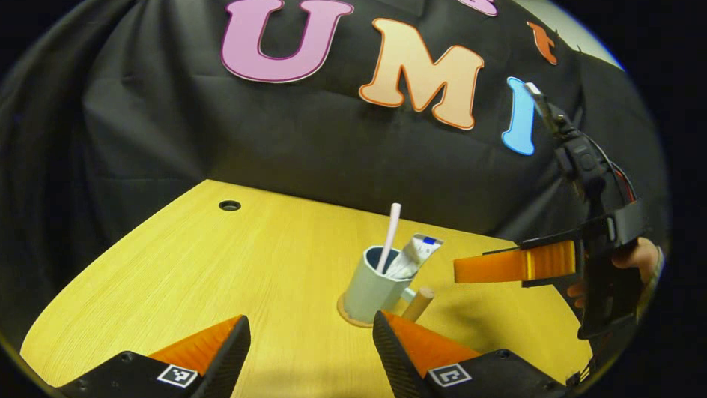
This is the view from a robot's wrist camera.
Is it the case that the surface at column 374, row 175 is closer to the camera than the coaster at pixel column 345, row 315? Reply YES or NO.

NO.

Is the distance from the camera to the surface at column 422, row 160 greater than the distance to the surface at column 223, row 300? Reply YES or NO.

YES.

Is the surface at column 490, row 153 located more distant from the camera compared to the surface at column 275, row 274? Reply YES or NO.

YES.

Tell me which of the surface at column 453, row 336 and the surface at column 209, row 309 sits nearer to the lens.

surface at column 209, row 309

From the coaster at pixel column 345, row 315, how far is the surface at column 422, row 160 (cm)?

47.0

